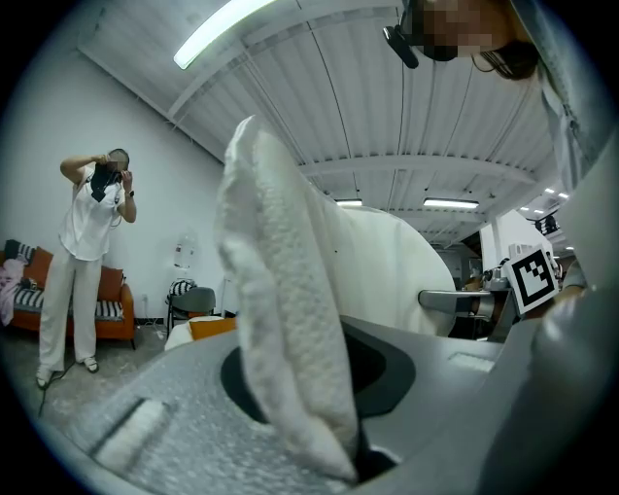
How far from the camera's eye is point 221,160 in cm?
215.3

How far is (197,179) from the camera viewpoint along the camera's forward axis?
1.826 metres

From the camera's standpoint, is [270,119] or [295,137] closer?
[270,119]

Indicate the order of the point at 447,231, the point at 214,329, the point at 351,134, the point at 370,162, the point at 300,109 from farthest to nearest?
the point at 447,231
the point at 370,162
the point at 351,134
the point at 300,109
the point at 214,329

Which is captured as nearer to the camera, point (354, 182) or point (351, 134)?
point (351, 134)

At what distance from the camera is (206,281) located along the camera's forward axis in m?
2.097

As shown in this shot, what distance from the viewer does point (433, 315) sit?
0.556 feet

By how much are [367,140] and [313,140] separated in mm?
763

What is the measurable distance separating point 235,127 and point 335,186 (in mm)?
2067

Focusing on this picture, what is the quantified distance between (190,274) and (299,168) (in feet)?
7.865

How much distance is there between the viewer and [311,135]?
1741 millimetres

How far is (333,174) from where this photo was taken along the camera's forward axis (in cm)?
249.2

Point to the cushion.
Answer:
[280,291]

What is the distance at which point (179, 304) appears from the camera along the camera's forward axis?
107.0 cm

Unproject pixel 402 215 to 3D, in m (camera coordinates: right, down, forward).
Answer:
(2.362, -0.810, 3.297)

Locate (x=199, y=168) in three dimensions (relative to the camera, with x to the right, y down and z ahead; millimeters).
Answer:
(-1732, -1235, 1824)

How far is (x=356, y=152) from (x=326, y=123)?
627 millimetres

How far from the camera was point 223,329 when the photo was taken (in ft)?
3.995
